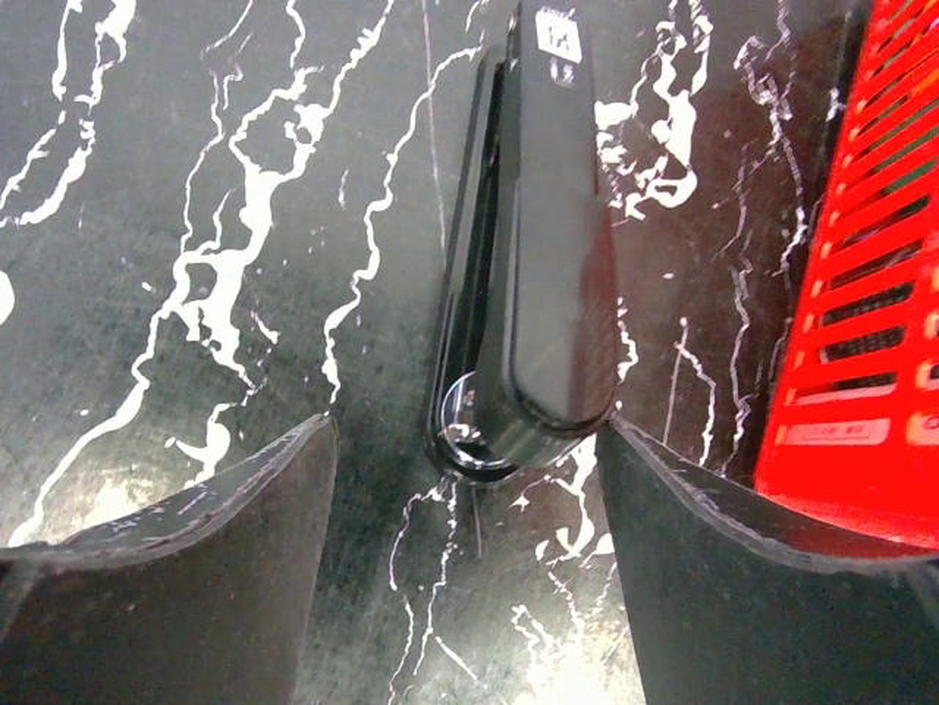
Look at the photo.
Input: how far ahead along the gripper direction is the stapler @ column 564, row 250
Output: Estimated 2.2 centimetres.
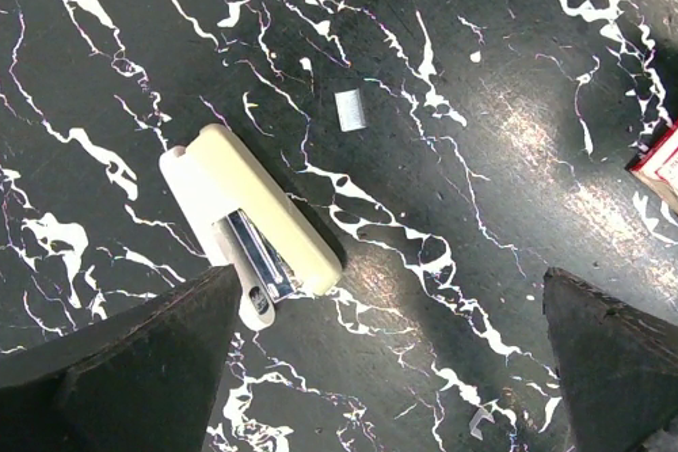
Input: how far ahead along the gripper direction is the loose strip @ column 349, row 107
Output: Estimated 14.5 centimetres.
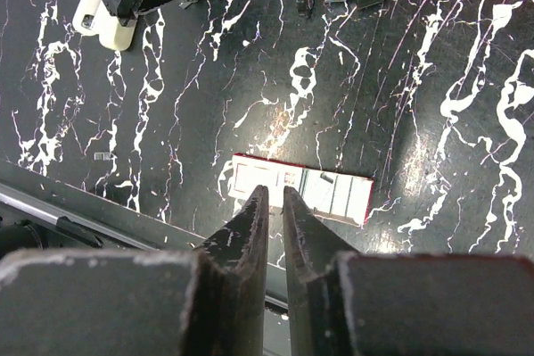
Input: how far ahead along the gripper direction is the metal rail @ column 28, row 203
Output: Estimated 14.4 centimetres.
